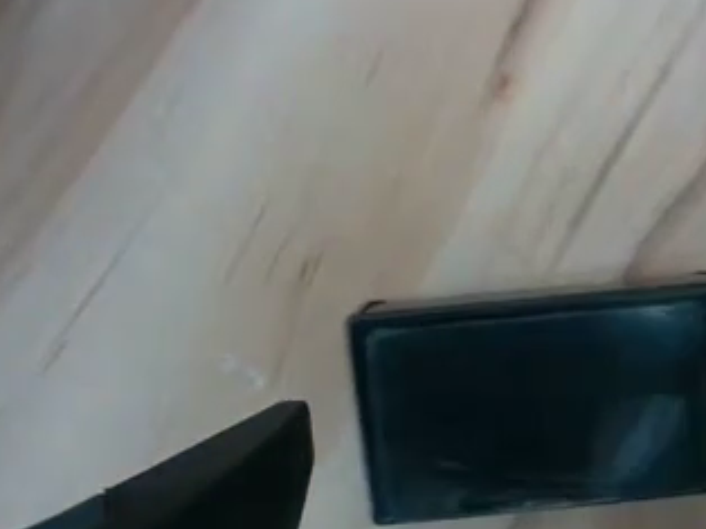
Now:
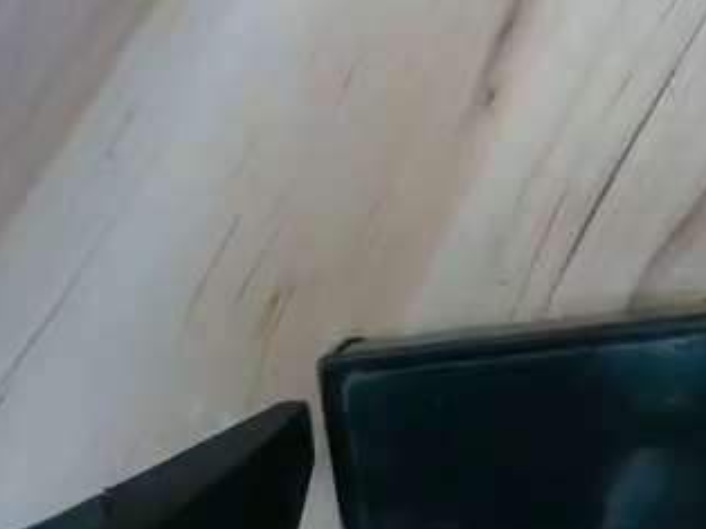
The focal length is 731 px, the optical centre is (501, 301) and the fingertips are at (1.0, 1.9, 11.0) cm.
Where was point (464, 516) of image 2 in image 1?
[472, 458]
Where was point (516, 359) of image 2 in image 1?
[521, 320]
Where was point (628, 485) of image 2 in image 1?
[617, 434]
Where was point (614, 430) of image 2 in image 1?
[606, 385]
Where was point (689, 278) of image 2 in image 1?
[679, 251]
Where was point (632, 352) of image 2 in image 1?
[626, 316]
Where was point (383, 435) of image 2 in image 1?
[402, 385]
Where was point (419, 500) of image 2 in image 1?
[434, 443]
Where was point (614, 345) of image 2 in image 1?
[610, 310]
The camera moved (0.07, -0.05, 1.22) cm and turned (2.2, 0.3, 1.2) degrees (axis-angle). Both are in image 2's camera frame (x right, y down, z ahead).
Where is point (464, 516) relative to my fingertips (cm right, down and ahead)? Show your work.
In image 1: (472, 458)
Lens distortion: small
Without the rotation = (472, 458) rotated by (-2.2, -0.3, -1.2) degrees = (472, 488)
Shift in y = 488 - 516 = -28 px
Pixels from centre = 488 - 301 = 187 px
Depth = (focal length × move down - pixels from centre × move ahead) / shift = (731 × (-0.05) - 187 × 1.22) / (-28) = (-36.55 - 228.14) / (-28) = -264.69 / (-28) = 9.5 cm
Right of the camera = (x - centre x) × depth / focal length = (464 - 501) × 9.5 / 731 = -0.5 cm
Down from the camera = (y - centre y) × depth / focal length = (516 - 301) × 9.5 / 731 = 2.8 cm
From the fingertips = (right, down, depth) - fingertips = (-0.5, 2.8, 9.5) - (1.0, 1.9, 11.0) = (-1.5, 0.9, -1.5) cm
Between the fingers? yes
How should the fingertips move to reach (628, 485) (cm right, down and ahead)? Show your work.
In image 1: (617, 434)
Lens distortion: small
Without the rotation = (617, 434) rotated by (-2.2, -0.3, -1.2) degrees = (617, 461)
Shift in y = 461 - 485 = -24 px
Pixels from centre = 461 - 301 = 160 px
Depth = (focal length × move down - pixels from centre × move ahead) / shift = (731 × (-0.05) - 160 × 1.22) / (-24) = (-36.55 - 195.2) / (-24) = -231.75 / (-24) = 9.7 cm
Right of the camera = (x - centre x) × depth / focal length = (628 - 501) × 9.7 / 731 = 1.7 cm
Down from the camera = (y - centre y) × depth / focal length = (485 - 301) × 9.7 / 731 = 2.4 cm
From the fingertips = (right, down, depth) - fingertips = (1.7, 2.4, 9.7) - (1.0, 1.9, 11.0) = (0.7, 0.5, -1.3) cm
Between the fingers? yes
